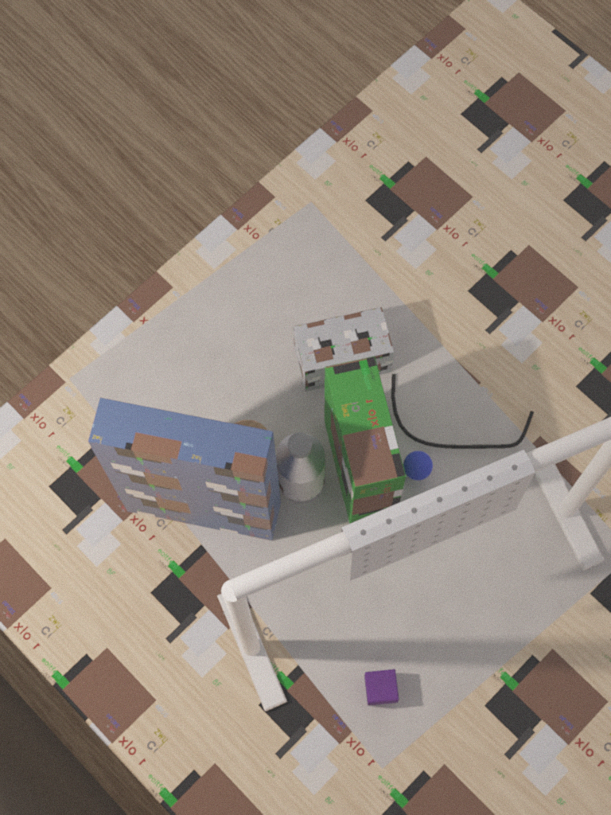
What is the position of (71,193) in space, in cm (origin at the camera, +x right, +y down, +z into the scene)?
(-51.8, -47.4, 283.6)

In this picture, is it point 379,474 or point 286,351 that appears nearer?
point 379,474

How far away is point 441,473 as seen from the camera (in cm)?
172.8

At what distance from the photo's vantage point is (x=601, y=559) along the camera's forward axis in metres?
1.68

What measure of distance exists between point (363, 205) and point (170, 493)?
1.823 ft

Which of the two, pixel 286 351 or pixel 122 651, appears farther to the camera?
pixel 286 351

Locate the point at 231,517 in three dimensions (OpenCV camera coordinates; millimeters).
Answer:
(-93, 140, 1620)

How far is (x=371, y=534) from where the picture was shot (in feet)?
4.20

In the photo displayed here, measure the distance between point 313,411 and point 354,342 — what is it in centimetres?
11.9

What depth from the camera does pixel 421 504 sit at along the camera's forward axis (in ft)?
4.23

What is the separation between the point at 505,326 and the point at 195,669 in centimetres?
63.7

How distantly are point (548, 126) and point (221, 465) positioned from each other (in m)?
0.83

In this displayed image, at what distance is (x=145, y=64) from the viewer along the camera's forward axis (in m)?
2.94

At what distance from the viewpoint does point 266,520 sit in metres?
1.60

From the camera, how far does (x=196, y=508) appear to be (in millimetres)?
1612

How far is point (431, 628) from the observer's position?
1.66m

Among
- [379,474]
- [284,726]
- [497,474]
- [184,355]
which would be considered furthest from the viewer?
[184,355]
